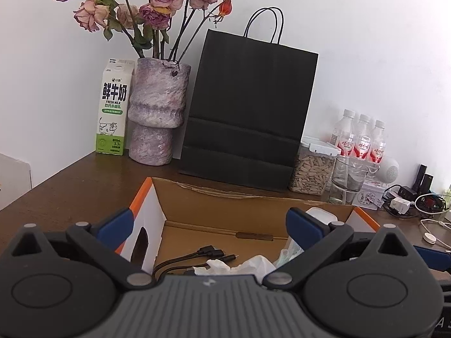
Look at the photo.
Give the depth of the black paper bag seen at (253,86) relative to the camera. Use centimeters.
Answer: around 48.7 centimeters
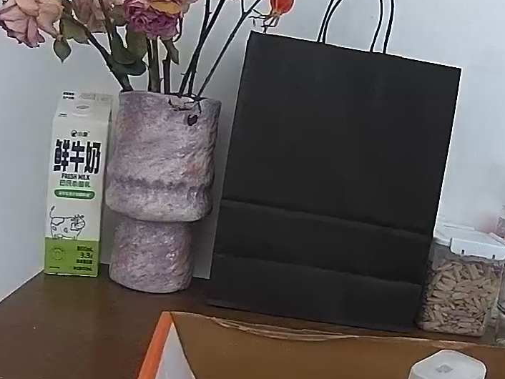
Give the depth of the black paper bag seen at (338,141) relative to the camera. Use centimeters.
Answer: around 59.0 centimeters
